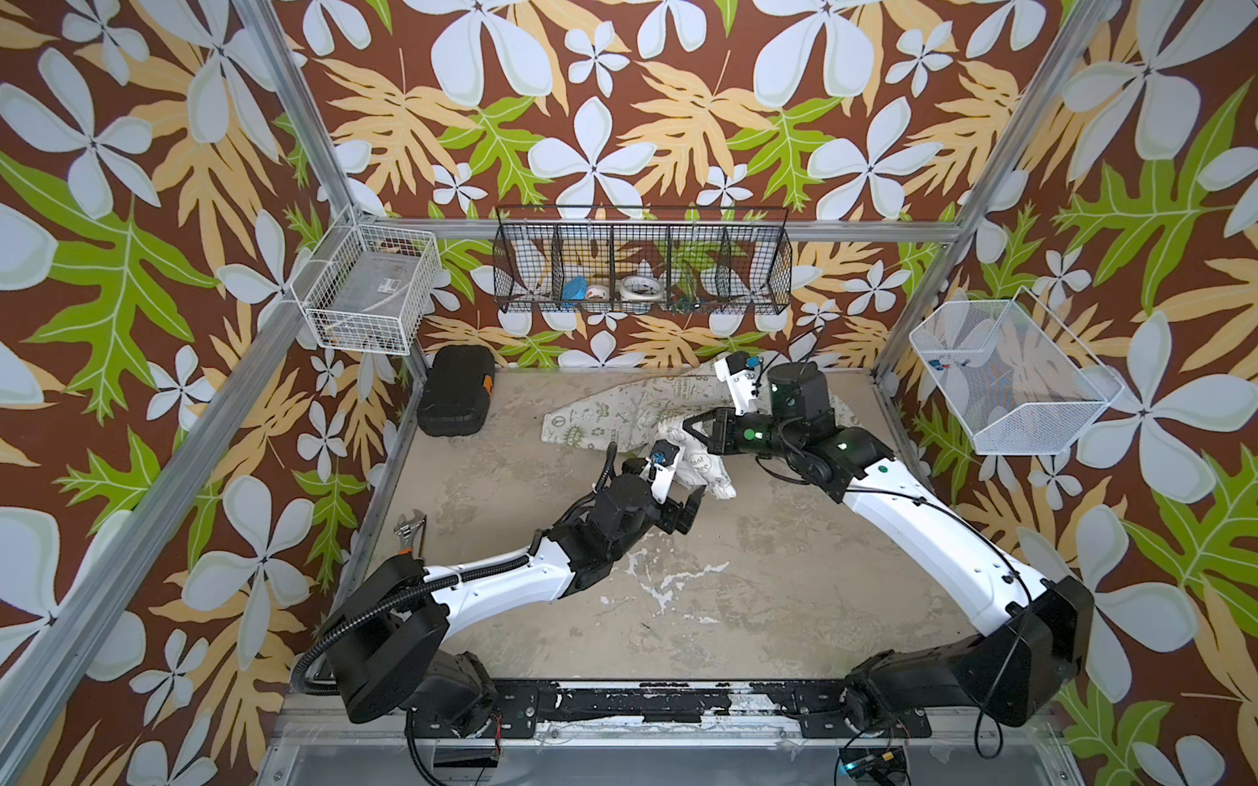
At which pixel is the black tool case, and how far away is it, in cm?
(458, 384), 112.4 cm
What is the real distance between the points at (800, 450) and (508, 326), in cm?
82.5
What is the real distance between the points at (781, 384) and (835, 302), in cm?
65.4
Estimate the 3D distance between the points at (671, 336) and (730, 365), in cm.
51.4
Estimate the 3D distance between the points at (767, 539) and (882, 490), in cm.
47.3
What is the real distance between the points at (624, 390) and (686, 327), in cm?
21.8
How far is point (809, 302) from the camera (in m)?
1.113
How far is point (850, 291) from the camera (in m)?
1.102
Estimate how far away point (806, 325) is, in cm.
116.4
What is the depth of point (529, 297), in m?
1.112
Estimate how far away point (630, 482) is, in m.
0.626
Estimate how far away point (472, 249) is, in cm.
100.7
